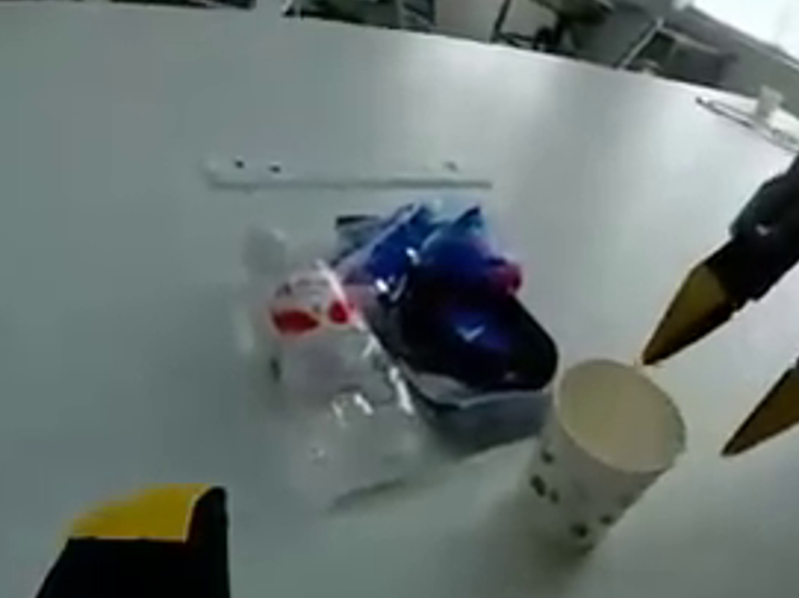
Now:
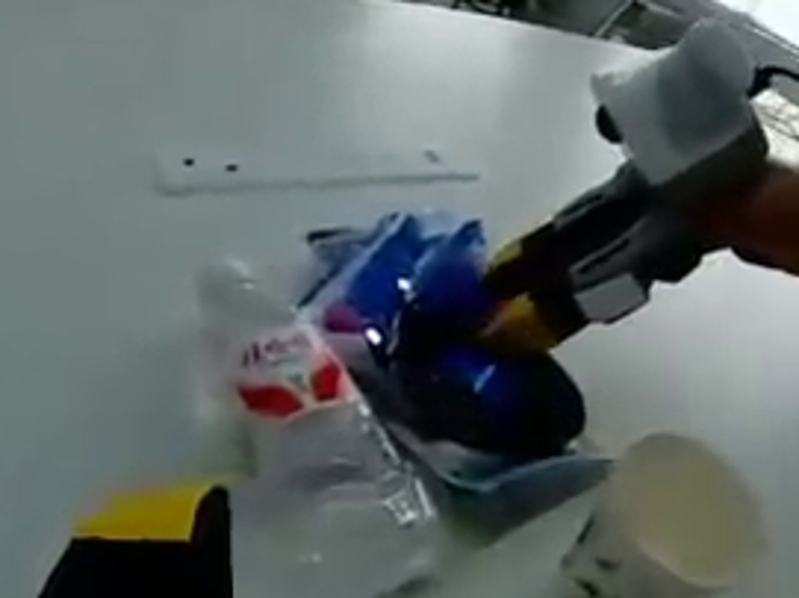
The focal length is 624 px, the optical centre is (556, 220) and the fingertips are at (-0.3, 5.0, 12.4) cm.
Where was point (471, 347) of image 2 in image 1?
[462, 302]
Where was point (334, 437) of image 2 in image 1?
[344, 361]
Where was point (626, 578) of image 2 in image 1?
[563, 473]
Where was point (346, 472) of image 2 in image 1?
[352, 389]
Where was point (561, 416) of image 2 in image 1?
[535, 359]
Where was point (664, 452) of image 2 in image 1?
[599, 372]
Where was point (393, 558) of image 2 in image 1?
[386, 456]
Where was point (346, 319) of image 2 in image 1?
[362, 278]
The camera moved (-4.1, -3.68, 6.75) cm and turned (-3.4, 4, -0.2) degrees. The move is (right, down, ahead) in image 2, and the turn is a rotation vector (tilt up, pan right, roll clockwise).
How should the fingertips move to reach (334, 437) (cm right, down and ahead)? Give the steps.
In image 1: (344, 361)
Lens distortion: too large to triangulate
Depth ≈ 21.7 cm
Right of the camera ≈ -8.5 cm
Down from the camera ≈ 8.3 cm
From the fingertips = (right, down, depth) - fingertips = (-8.5, 8.3, 21.7) - (-0.3, 5.0, 12.4) = (-8.2, 3.3, 9.3) cm
Between the fingers? no
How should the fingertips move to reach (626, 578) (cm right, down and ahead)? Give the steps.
In image 1: (563, 473)
Lens distortion: too large to triangulate
Depth ≈ 19.8 cm
Right of the camera ≈ 2.5 cm
Down from the camera ≈ 13.0 cm
From the fingertips = (right, down, depth) - fingertips = (2.5, 13.0, 19.8) - (-0.3, 5.0, 12.4) = (2.8, 8.0, 7.4) cm
Between the fingers? no
